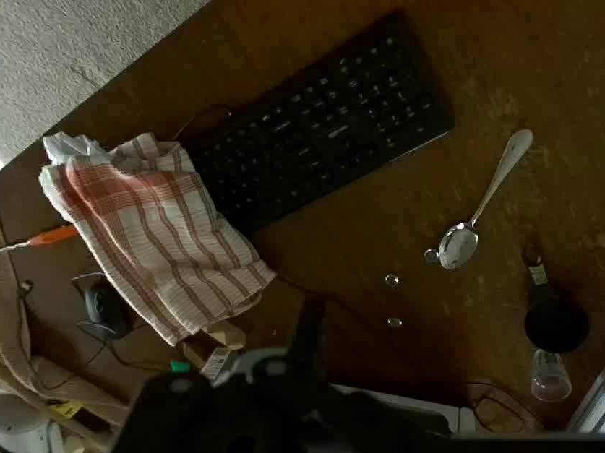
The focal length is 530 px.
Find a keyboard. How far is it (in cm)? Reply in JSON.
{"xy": [358, 110], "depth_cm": 58.8}
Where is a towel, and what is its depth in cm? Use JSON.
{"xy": [184, 268], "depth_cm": 69.6}
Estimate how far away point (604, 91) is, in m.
0.55
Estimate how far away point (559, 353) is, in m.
0.74
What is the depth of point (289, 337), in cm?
82.1
